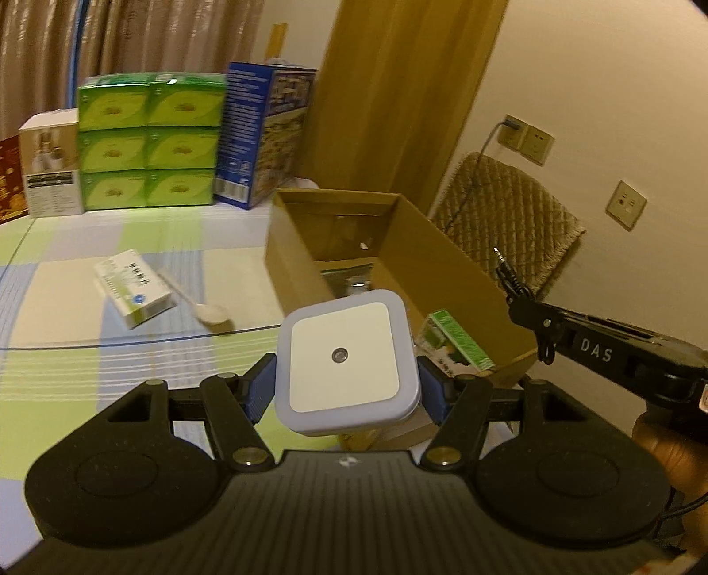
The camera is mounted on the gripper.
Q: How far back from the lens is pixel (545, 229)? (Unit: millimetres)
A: 680 mm
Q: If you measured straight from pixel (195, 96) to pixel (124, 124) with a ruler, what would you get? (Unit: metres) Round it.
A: 0.13 m
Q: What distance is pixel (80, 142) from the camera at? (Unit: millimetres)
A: 382 mm
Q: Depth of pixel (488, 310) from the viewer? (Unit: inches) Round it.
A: 15 in
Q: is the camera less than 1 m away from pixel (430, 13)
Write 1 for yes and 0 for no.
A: 1
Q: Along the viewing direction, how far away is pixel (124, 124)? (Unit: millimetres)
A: 406 mm
